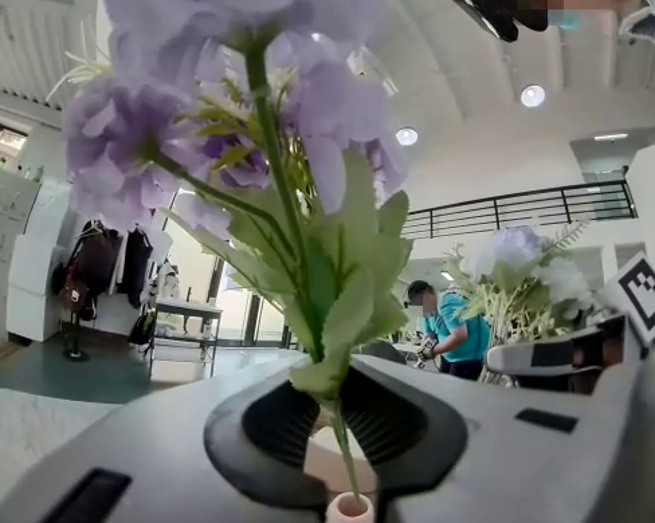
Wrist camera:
<question>Give an estimate of the distance between the spot at (306, 239) and the spot at (501, 185). Measure in metres.</question>
<answer>5.40 m</answer>
<question>Range to the spot at (306, 239)? Measure in metres.</question>
<answer>0.08 m</answer>
<question>Please give distance of the spot at (423, 221) from the spot at (473, 205). Measure in metres.</question>
<answer>1.25 m</answer>
<question>The spot at (329, 267) and the spot at (501, 185): which one is nearer to the camera?</question>
<answer>the spot at (329, 267)</answer>
<question>Which object has the greater depth, the spot at (473, 205) or the spot at (423, 221)?</question>
<answer>the spot at (423, 221)</answer>
